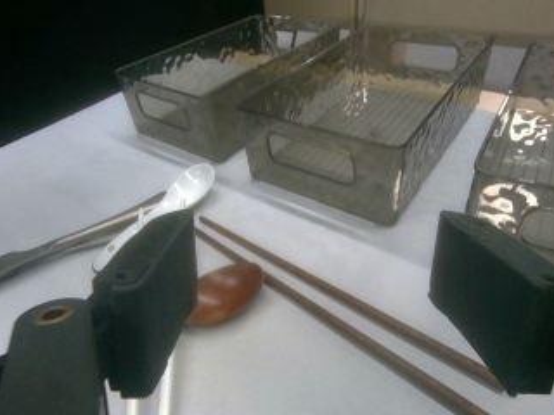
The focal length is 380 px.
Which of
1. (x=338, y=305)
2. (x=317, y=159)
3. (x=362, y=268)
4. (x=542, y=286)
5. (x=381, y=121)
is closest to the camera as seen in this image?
(x=542, y=286)

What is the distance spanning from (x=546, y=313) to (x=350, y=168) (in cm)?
30.5

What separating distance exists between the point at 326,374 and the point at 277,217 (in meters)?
0.14

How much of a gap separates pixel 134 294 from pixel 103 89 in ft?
2.20

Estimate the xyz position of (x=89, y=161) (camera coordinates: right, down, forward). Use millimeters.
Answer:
(-217, -53, 434)

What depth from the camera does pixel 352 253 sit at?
288 mm

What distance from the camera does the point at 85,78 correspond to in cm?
61.2

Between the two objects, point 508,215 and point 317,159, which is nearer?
point 508,215

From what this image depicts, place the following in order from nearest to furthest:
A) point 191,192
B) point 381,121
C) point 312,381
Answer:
point 312,381 → point 191,192 → point 381,121

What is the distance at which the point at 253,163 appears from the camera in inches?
14.11

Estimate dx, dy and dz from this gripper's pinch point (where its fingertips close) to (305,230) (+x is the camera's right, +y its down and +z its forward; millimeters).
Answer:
(14, 13, 200)

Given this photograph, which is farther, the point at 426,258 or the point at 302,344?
the point at 426,258

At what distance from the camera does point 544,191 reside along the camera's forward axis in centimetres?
20.7

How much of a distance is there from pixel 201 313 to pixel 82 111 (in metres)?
0.43

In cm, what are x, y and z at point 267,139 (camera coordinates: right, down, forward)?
(-0.8, -5.9, 32.5)

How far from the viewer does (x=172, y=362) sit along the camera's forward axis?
9.28 inches

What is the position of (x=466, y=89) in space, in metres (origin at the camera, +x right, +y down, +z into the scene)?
(0.186, -0.116, 0.366)

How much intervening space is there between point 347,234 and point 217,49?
368mm

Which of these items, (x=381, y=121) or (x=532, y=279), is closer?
(x=532, y=279)

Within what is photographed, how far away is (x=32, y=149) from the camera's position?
468mm

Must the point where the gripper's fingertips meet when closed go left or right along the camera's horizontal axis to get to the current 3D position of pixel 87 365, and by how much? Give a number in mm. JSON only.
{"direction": "left", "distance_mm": 36}

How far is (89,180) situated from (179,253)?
1.215 ft

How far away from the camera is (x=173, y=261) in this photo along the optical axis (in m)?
0.08

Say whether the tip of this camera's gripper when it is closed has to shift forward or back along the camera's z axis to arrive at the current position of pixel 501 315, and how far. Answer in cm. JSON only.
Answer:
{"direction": "back", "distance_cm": 3.9}

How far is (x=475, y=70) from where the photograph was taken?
0.37m

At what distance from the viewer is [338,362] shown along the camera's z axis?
0.738 feet

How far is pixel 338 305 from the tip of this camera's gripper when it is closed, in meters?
0.16
